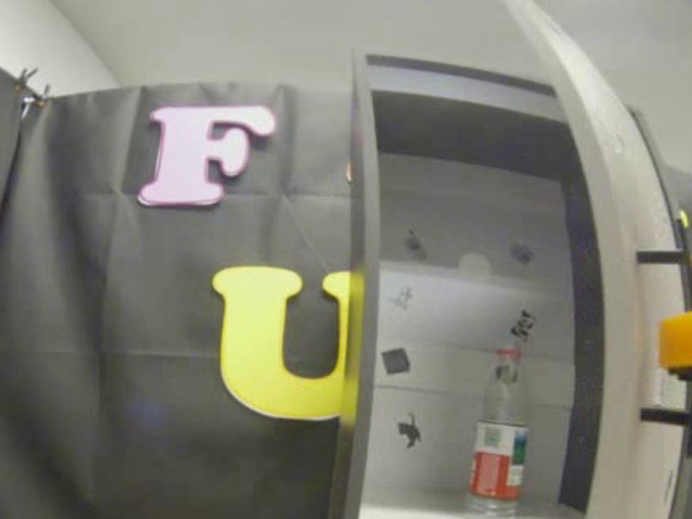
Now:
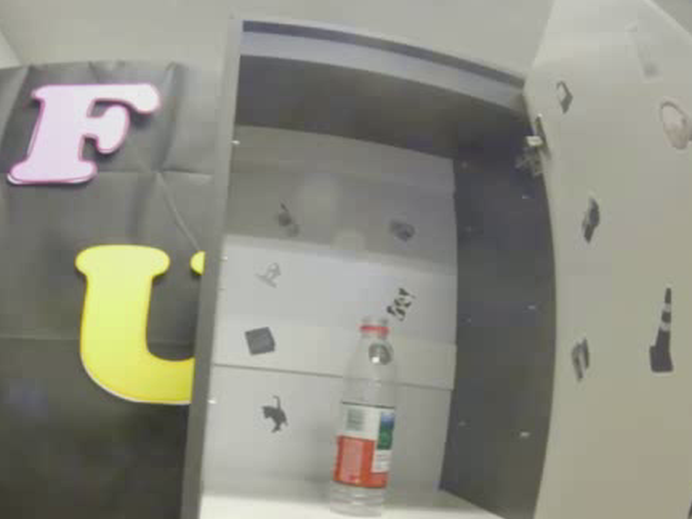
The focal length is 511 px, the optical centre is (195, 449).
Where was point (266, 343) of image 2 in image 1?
[401, 363]
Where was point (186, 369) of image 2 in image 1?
[328, 387]
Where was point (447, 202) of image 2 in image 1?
[561, 227]
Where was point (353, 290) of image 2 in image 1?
[479, 312]
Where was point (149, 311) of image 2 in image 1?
[285, 330]
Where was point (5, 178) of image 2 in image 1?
[136, 199]
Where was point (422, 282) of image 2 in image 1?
[542, 304]
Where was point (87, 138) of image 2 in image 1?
[211, 160]
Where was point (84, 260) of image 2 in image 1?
[220, 280]
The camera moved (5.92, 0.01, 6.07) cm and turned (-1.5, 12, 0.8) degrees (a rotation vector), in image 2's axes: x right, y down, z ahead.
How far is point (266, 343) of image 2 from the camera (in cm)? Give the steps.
Same point in image 1: (401, 363)
Lens distortion: too large to triangulate
Depth ~ 77.0 cm
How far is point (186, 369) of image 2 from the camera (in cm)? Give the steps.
Same point in image 1: (328, 387)
Lens distortion: too large to triangulate
Depth ~ 93.6 cm
